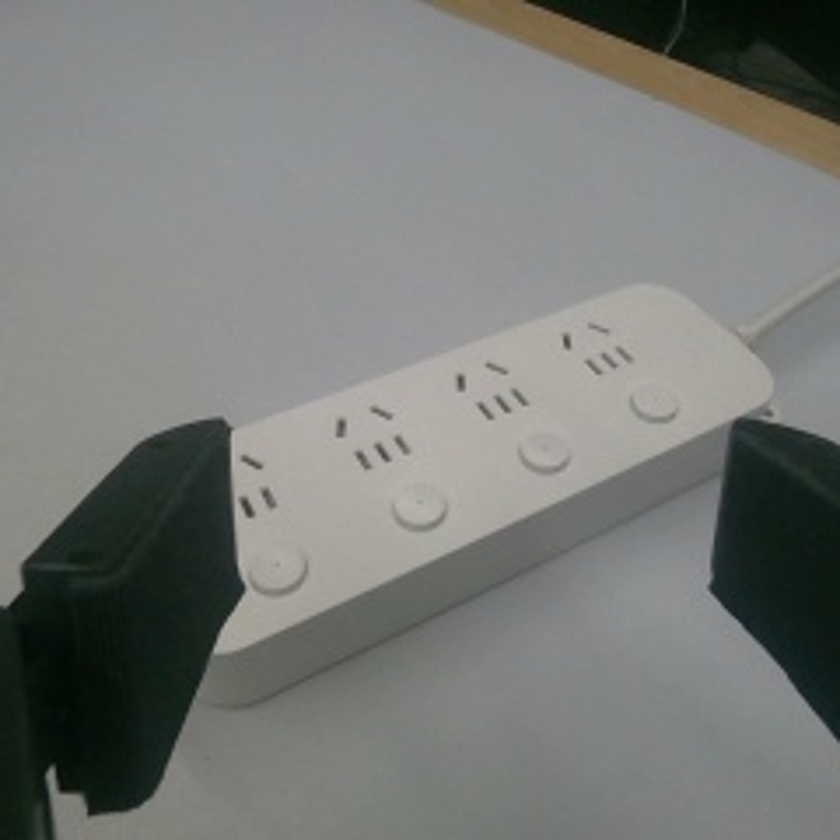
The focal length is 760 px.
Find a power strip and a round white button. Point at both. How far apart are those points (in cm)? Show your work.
Power strip: pixel (449, 470), depth ≈ 21.9 cm
Round white button: pixel (544, 446), depth ≈ 22.3 cm
Gap across the image ≈ 2.9 cm
Depth gap = 22.3 - 21.9 = 0.4 cm
Distance = √(gap across the image² + depth gap²) = √(2.9² + 0.4²) = 2.9 cm
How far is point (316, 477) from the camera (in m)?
0.217
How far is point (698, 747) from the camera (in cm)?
20.0
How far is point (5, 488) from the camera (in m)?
0.250
